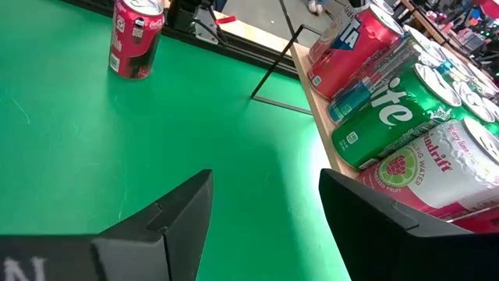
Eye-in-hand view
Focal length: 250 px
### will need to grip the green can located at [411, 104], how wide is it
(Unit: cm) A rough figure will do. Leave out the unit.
6

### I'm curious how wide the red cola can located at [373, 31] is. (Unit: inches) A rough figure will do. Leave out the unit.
2

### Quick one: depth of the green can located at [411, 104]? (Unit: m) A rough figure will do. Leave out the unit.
0.23

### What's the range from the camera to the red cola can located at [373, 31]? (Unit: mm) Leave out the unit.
303

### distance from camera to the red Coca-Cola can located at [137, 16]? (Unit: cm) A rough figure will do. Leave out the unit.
33

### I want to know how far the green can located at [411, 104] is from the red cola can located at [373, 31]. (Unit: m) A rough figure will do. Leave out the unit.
0.12

